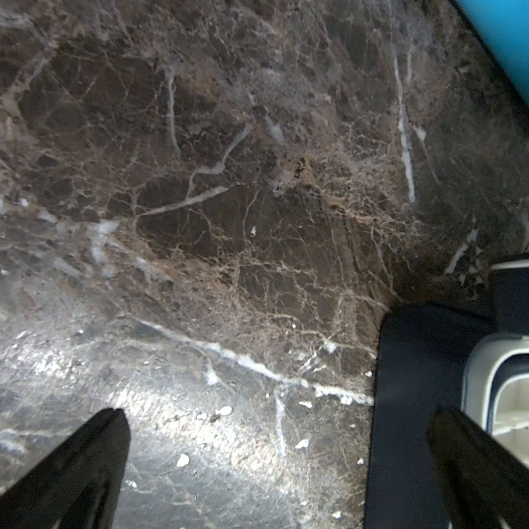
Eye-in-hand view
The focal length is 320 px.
What's the planar correction from the current tool axis to the blue cylinder at [519, 43]? Round it.
Answer:
15 cm right, then 10 cm up.
What's the range from the camera to the box at [410, 408]? Round it.
Answer:
Roughly 18 cm.
What is the projected distance from the fingertips to the blue cylinder at [519, 43] along the approach direction? Round it.
Answer:
Roughly 17 cm.
Looking at this frame, should the TCP go left to align with the box at [410, 408]?
Answer:
No.
